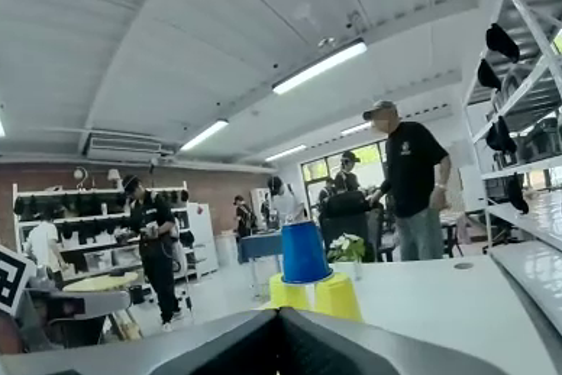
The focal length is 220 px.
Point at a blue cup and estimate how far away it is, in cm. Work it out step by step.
Location: (303, 252)
Opposite edges: (296, 224), (308, 282)
Size in the image = √((308 - 296)² + (282 - 224)²) = 59 px
Real size ≈ 7.8 cm
Depth = focal length × real size / size in the image = 220 × 7.8 / 59 = 29.1 cm
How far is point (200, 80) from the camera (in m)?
2.568
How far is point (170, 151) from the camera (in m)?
4.253
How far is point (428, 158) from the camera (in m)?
1.358
